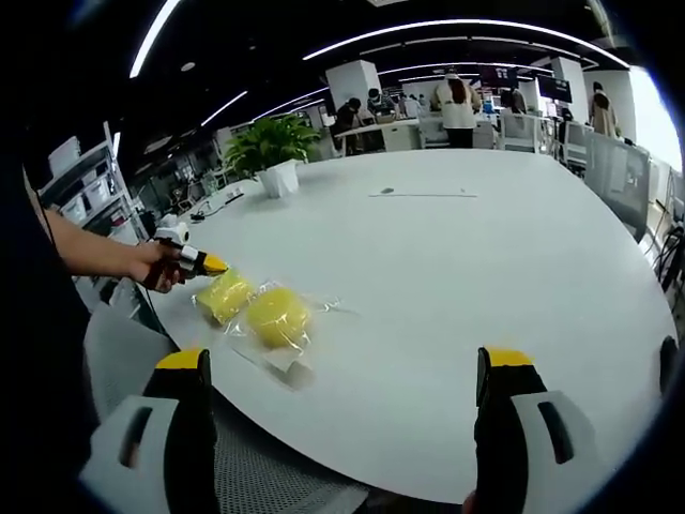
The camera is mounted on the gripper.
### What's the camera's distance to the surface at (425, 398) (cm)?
17.0

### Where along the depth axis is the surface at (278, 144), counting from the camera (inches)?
28.7

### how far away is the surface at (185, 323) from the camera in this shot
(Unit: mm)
344

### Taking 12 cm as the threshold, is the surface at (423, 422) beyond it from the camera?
yes

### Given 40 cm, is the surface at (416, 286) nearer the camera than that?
yes

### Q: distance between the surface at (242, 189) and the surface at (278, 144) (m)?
0.697

